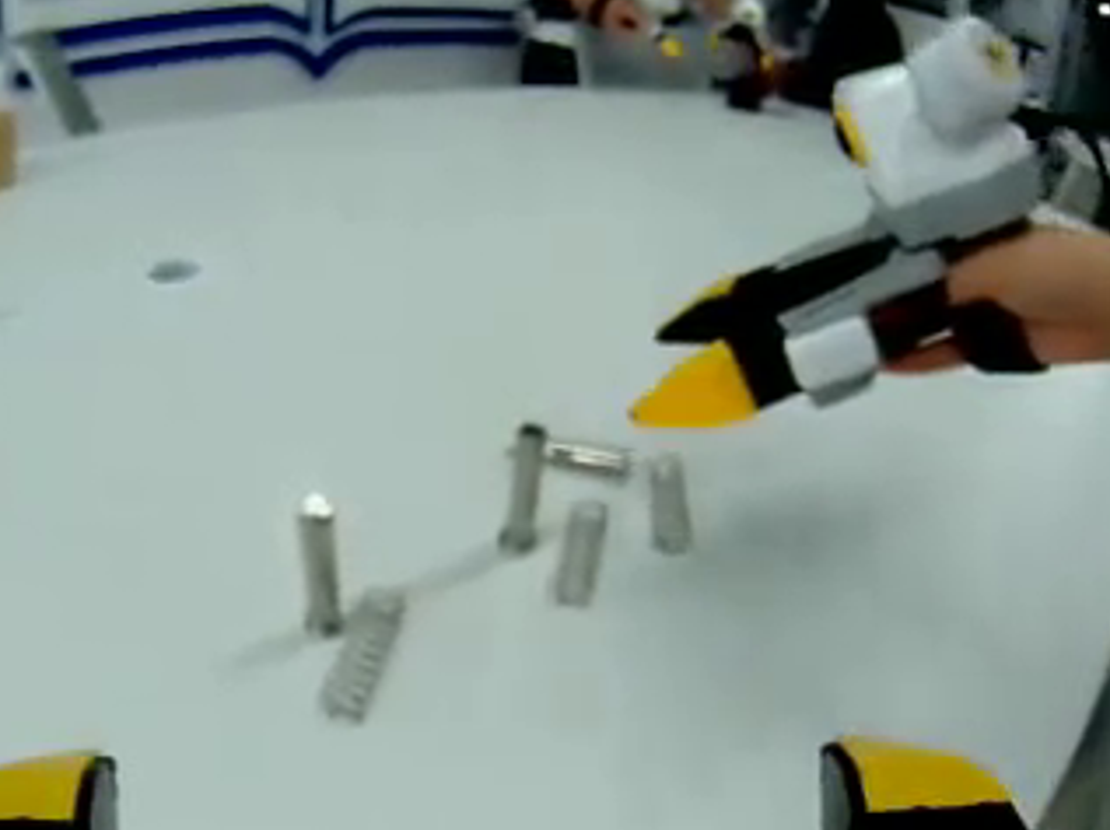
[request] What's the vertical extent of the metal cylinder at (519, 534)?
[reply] 0.055 meters.
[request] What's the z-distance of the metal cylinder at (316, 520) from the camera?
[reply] 0.236 meters.
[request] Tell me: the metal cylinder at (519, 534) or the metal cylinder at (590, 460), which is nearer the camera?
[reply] The metal cylinder at (519, 534).
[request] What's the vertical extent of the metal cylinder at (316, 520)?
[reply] 0.058 meters.
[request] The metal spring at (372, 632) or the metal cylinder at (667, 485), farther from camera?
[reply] The metal cylinder.
